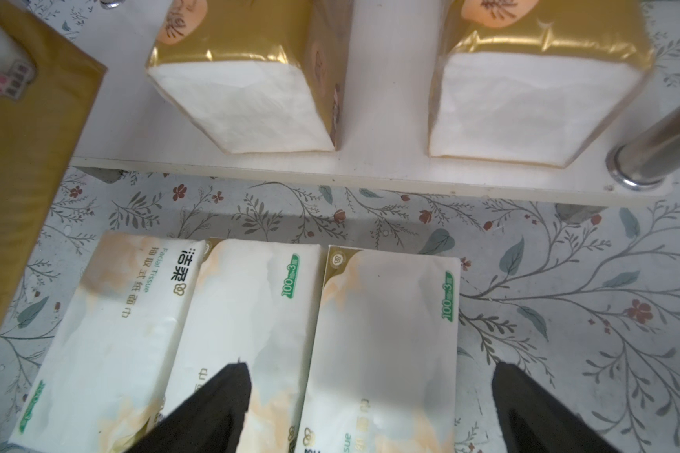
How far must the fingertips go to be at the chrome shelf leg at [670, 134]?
~178 millimetres

